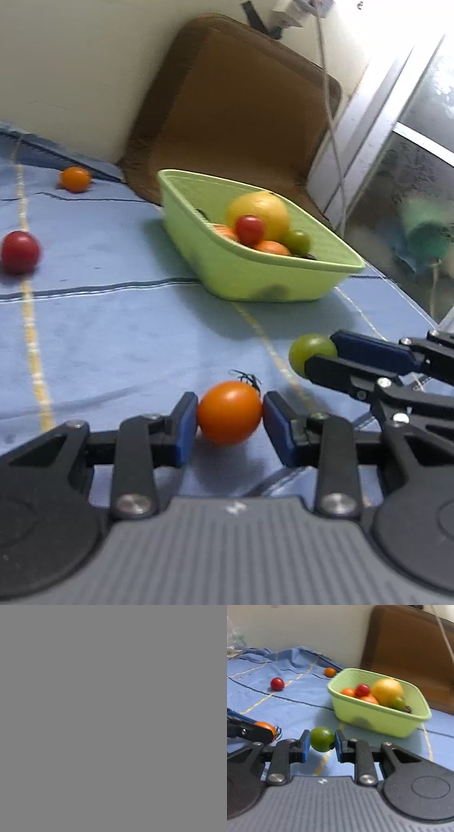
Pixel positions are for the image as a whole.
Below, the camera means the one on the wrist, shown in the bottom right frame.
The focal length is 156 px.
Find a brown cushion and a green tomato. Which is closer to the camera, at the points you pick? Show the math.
Brown cushion: at (415, 651), depth ~ 40.7 cm
Green tomato: at (322, 739), depth ~ 14.1 cm
Depths: 14.1 < 40.7
Closer: green tomato
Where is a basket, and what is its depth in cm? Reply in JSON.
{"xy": [375, 718], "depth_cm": 21.0}
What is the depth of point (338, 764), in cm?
17.4
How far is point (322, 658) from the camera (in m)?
0.520
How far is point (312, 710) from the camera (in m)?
0.270
